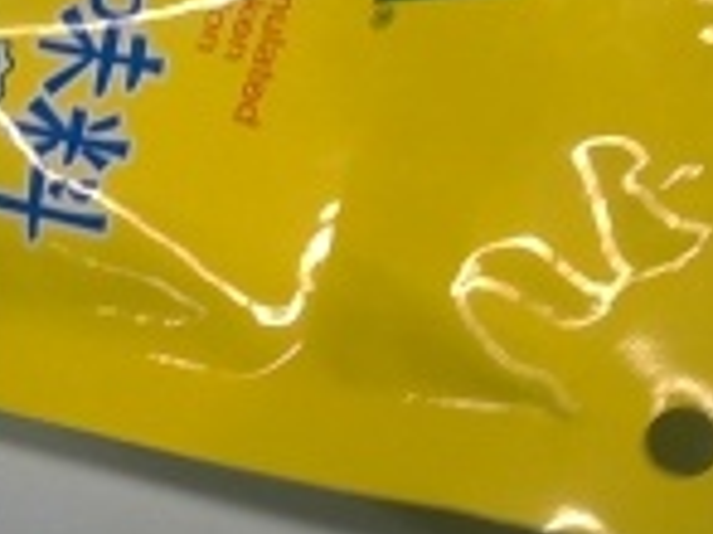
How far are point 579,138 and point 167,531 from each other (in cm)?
6.6

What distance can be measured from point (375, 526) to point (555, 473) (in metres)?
0.03

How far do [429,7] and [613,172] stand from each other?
0.03 meters

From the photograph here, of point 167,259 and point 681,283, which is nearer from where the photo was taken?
point 681,283

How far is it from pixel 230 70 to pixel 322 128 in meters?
0.02

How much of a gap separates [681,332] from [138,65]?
0.253 ft

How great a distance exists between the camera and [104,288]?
129 mm

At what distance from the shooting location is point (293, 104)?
0.13 metres

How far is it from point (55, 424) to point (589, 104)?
7.2cm

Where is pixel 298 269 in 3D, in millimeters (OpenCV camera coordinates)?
(-7, 0, 121)

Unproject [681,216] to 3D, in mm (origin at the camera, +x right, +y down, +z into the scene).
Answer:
(32, -5, 107)

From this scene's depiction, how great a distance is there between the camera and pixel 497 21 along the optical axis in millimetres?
124

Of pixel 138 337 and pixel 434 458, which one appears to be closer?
pixel 434 458

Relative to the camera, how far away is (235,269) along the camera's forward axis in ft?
0.41

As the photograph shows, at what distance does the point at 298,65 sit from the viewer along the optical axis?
130mm

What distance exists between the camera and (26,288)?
0.438ft

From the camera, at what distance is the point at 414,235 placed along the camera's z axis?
117 millimetres

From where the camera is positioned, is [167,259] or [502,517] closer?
[502,517]

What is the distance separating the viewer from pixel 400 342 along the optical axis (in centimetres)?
11.3

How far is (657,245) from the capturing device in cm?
10.7

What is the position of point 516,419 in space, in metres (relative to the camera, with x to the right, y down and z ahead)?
(0.015, 0.015, 0.104)
